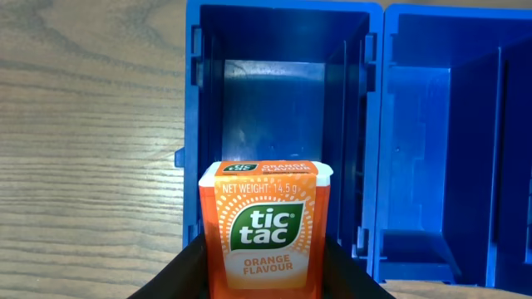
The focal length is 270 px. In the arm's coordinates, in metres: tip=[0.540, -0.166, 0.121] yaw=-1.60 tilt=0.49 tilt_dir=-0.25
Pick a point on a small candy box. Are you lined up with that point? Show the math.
Small candy box: pixel (268, 228)
Where the gripper would land: (260, 249)
Error right in the image ~ 0.001 m
Error up in the image ~ 0.013 m
Image right, in the arm's axes = (cos(yaw), sin(yaw)) = (cos(-1.60), sin(-1.60)) = (-0.029, -1.000)
Image up, in the arm's axes = (-sin(yaw), cos(yaw)) = (1.000, -0.029)
Move = error right * image right + error up * image up = 0.001 * (-0.029, -1.000) + 0.013 * (1.000, -0.029) = (0.013, -0.001) m
New position = tip + move = (0.540, -0.166) + (0.013, -0.001) = (0.553, -0.167) m
Length of the move = sqrt(0.013**2 + (-0.001)**2) = 0.013 m
Lined up (within 0.02 m)? 0.013 < 0.02, so yes
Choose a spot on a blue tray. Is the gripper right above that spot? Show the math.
Blue tray: pixel (193, 124)
Where the gripper would land: (260, 249)
Error right in the image ~ -0.032 m
Error up in the image ~ 0.048 m
Image right, in the arm's axes = (cos(yaw), sin(yaw)) = (cos(-1.60), sin(-1.60)) = (-0.029, -1.000)
Image up, in the arm's axes = (-sin(yaw), cos(yaw)) = (1.000, -0.029)
Move = error right * image right + error up * image up = -0.032 * (-0.029, -1.000) + 0.048 * (1.000, -0.029) = (0.049, 0.031) m
New position = tip + move = (0.540, -0.166) + (0.049, 0.031) = (0.589, -0.135) m
Length of the move = sqrt(0.049**2 + 0.031**2) = 0.058 m
Lined up (within 0.02 m)? 0.058 >= 0.02, so no
